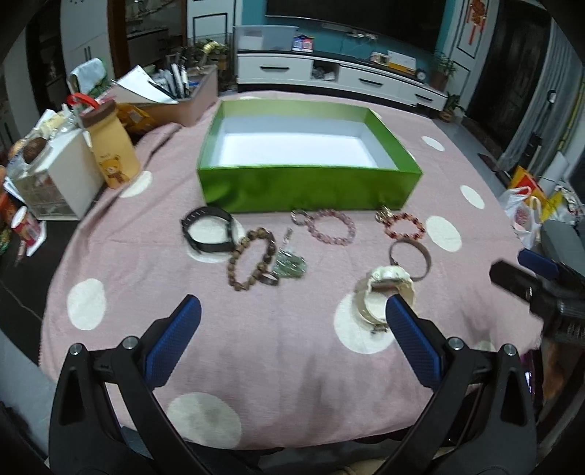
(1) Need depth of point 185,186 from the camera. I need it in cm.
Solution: 29.7 centimetres
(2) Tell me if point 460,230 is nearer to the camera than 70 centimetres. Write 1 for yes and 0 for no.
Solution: 1
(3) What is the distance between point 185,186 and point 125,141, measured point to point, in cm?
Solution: 13.7 centimetres
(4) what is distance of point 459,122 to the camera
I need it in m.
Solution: 2.053 metres
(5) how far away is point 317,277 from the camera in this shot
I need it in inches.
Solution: 9.2 inches
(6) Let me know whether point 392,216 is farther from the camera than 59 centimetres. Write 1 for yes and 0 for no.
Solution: 0
